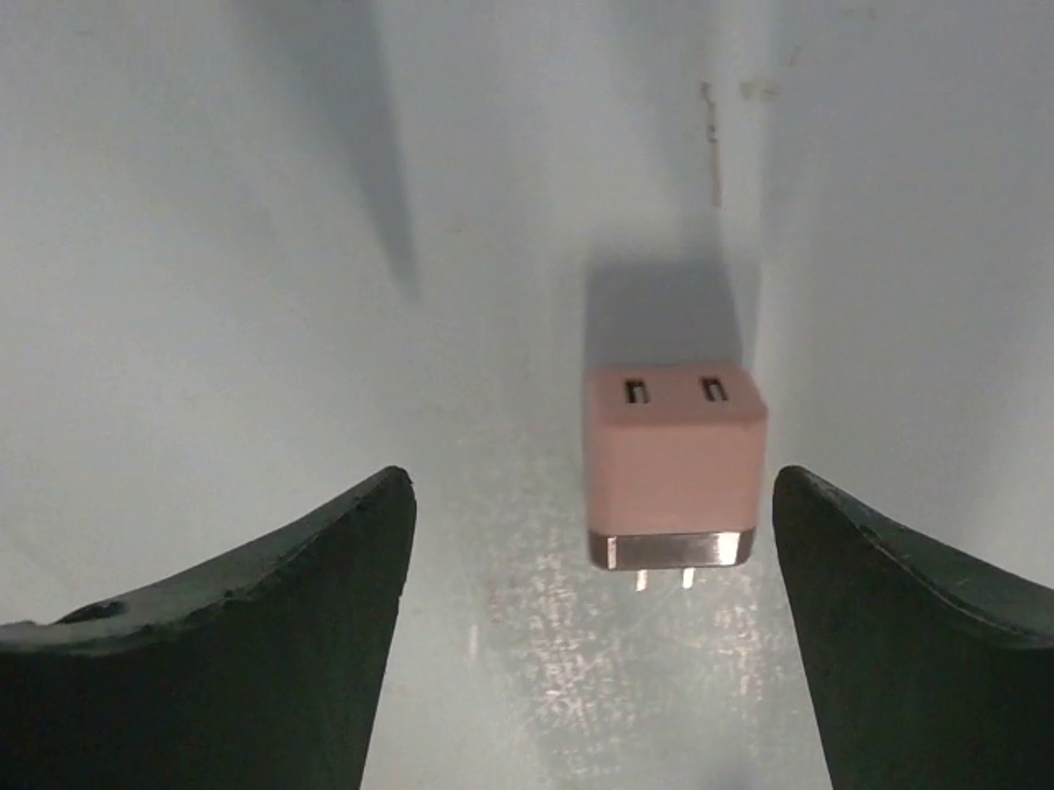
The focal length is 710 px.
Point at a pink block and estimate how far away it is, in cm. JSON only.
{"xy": [677, 418], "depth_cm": 15.6}
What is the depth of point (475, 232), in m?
0.156
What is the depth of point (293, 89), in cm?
13.9
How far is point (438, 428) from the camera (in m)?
0.182
